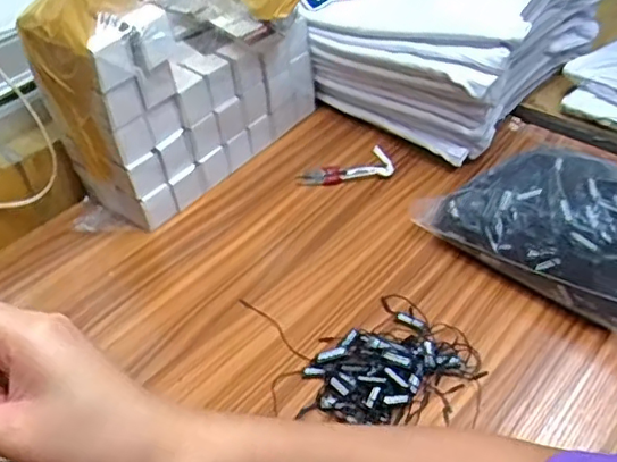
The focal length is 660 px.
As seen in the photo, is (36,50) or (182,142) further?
(182,142)

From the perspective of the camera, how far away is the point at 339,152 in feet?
2.564

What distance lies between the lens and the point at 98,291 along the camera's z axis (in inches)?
26.25

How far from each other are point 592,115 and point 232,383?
0.499 metres

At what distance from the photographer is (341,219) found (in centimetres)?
70.9

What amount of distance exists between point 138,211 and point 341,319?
0.839 feet

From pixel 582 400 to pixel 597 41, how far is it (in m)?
0.513

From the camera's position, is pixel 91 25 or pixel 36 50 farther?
pixel 36 50

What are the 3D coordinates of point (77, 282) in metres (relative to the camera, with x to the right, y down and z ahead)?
(-0.237, 0.052, 0.686)

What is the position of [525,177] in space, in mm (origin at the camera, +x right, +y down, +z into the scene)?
(204, -50, 617)

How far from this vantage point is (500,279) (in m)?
0.615

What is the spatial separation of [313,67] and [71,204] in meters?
0.332

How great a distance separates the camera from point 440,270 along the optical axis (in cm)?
63.7

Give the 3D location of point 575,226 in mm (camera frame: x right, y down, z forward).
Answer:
(226, -4, 557)

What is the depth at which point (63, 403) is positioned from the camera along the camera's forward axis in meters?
0.279

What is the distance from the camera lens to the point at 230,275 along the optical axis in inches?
25.91

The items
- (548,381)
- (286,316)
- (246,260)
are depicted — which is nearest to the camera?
(548,381)

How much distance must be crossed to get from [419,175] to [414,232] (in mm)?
96

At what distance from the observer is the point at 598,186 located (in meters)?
0.579

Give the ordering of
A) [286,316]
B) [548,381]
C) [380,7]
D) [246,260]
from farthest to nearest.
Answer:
[380,7] → [246,260] → [286,316] → [548,381]

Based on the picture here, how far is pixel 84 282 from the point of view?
2.241 ft

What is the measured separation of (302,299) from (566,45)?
0.468m

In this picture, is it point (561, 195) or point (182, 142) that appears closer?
point (561, 195)
